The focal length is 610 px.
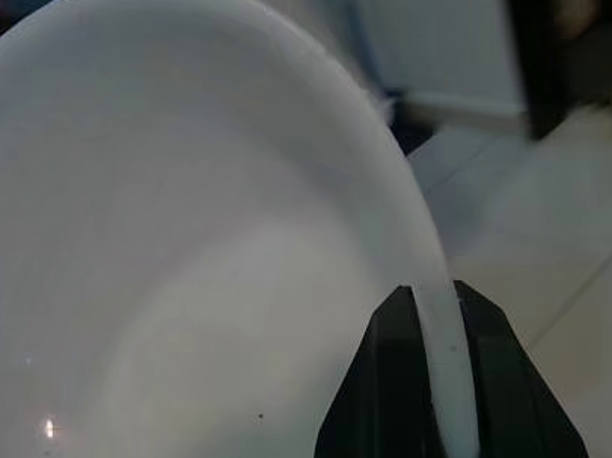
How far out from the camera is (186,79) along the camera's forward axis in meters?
0.118

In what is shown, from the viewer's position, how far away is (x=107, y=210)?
0.144 meters

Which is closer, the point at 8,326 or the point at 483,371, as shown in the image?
the point at 483,371

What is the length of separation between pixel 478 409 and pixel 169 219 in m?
0.086

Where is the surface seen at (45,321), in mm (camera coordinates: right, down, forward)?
(-61, 22, 152)

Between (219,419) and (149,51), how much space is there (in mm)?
74

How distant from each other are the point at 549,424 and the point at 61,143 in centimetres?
11.5

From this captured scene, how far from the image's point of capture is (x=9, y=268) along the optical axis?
15.0 cm

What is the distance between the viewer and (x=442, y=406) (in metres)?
0.074

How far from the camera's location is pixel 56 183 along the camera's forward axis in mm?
144

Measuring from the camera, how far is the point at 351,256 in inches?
4.35

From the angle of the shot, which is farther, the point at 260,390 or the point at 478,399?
the point at 260,390

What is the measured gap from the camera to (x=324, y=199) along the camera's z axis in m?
0.113

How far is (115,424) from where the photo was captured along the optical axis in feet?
0.475

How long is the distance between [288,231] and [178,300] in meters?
0.035

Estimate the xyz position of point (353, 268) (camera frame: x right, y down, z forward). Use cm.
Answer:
(0.9, 0.7, 11.0)

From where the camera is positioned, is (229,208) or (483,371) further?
(229,208)

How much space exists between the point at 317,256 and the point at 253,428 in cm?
3.7

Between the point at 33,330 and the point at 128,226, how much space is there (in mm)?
36

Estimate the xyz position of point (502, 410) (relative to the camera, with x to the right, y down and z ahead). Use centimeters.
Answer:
(2.3, 2.2, 7.2)

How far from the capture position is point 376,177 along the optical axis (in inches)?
3.41
